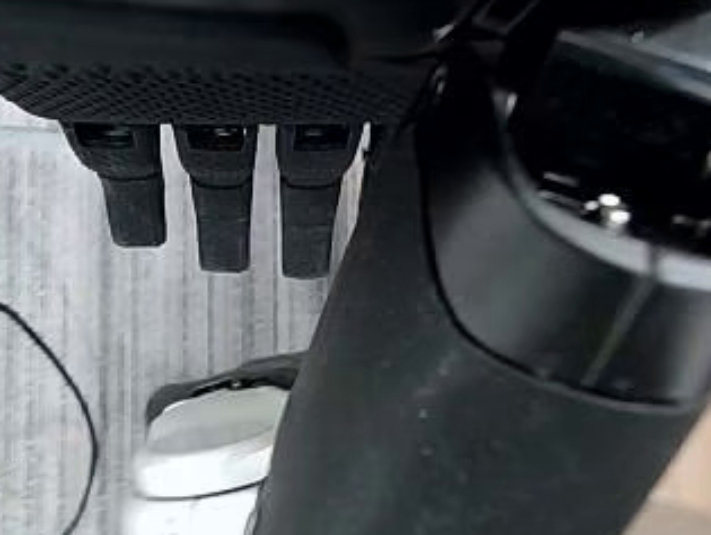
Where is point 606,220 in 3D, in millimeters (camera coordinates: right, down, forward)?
(20, -4, 58)

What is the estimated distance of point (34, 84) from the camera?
74mm

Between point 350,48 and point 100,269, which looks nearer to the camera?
point 350,48

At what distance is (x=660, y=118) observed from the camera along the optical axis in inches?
2.25

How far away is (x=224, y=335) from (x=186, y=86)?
1.805 ft

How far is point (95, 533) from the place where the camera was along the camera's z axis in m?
0.575

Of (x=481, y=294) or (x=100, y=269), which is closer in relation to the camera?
(x=481, y=294)

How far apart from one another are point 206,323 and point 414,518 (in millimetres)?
550

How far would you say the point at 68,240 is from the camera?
57.2 cm

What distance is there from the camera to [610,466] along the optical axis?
0.067 meters

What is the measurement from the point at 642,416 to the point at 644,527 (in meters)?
0.062

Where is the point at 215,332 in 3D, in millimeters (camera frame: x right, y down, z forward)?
(-127, 59, 609)

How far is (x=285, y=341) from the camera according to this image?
24.67 inches

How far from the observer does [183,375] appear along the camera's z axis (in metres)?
0.598

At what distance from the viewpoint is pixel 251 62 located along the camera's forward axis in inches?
2.34

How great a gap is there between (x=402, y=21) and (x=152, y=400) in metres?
0.578

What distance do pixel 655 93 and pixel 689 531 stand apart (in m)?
0.092

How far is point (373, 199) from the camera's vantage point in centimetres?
6.8

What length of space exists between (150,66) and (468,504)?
0.176ft

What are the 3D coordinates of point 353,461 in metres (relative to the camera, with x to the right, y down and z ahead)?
(-0.001, 0.021, 0.075)

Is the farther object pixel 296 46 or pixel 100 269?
pixel 100 269
